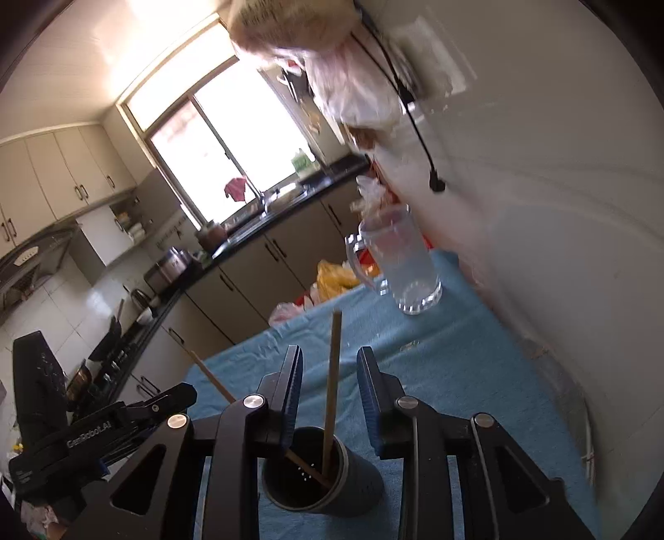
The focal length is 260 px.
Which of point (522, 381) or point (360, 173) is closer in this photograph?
point (522, 381)

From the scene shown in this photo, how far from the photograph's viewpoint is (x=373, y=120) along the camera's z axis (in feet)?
1.44

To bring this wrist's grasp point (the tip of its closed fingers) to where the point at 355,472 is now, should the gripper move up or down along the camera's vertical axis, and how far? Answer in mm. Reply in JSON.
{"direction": "down", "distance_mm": 114}

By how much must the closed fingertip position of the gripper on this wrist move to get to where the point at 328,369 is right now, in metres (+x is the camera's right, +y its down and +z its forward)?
(0.000, 0.091, 0.257)

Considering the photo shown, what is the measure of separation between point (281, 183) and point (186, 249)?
3.273ft

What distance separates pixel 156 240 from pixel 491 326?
2413mm

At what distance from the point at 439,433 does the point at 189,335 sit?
1662mm

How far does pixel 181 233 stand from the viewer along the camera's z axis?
1880 mm

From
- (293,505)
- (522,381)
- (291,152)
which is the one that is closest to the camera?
(293,505)

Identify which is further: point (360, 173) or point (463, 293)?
point (360, 173)

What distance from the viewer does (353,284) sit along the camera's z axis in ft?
2.68

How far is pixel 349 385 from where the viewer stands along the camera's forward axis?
1.109ft

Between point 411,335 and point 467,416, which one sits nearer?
point 467,416

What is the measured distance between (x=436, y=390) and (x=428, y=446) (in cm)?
24.5

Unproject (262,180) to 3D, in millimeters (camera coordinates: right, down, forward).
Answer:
(-503, -824, 1810)

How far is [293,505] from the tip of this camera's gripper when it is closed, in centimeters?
16.1

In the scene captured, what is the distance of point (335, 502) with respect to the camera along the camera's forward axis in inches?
5.96

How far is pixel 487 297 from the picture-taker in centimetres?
57.8

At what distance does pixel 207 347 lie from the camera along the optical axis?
5.035ft

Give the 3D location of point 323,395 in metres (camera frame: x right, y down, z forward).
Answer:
(-0.006, 0.157, 0.347)

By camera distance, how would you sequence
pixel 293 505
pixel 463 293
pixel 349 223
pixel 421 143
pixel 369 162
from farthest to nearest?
pixel 349 223 > pixel 369 162 > pixel 421 143 > pixel 463 293 > pixel 293 505

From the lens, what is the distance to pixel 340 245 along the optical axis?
143.7 cm

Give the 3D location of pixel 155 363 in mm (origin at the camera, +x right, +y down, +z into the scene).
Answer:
(-908, 400, 1084)

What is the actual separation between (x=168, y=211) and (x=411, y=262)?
2.12 meters

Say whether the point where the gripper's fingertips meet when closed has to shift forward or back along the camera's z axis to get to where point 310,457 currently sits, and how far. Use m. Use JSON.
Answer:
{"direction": "forward", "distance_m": 0.078}

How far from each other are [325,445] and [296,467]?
0.209 feet

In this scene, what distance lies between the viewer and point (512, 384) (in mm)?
208
